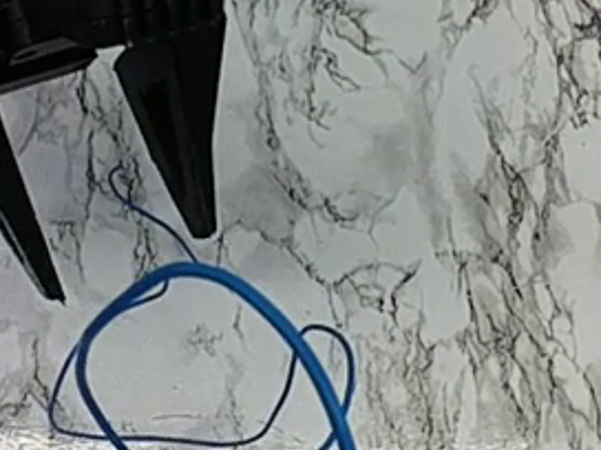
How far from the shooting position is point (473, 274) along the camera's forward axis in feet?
1.289

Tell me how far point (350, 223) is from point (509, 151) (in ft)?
0.342

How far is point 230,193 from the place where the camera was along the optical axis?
387mm

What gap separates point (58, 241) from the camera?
366 mm

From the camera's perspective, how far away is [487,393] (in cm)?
37.4

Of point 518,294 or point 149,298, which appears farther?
point 518,294

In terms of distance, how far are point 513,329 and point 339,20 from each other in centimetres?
20.0

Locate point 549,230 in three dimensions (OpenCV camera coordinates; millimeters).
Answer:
(137, 5, 407)

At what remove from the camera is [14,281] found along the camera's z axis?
14.04 inches

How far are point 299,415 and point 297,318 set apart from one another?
0.156ft

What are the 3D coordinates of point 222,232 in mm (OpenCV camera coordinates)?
(-39, 4, 381)

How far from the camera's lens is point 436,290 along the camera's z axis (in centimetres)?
38.7

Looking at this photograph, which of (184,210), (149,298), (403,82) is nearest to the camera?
(184,210)

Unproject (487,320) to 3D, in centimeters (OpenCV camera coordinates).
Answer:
(9.6, 5.1, 38.7)

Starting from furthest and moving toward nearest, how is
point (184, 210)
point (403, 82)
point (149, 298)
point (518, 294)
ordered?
point (403, 82) → point (518, 294) → point (149, 298) → point (184, 210)

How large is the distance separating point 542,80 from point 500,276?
5.05 inches

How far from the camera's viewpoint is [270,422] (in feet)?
1.165

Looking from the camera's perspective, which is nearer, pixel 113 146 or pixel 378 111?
pixel 113 146

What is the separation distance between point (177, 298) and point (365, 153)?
0.414 ft

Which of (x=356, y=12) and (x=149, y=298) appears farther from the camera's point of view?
(x=356, y=12)

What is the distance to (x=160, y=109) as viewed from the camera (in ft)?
0.836

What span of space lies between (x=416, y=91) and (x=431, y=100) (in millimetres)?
10

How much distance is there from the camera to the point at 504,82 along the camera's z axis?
43.3cm
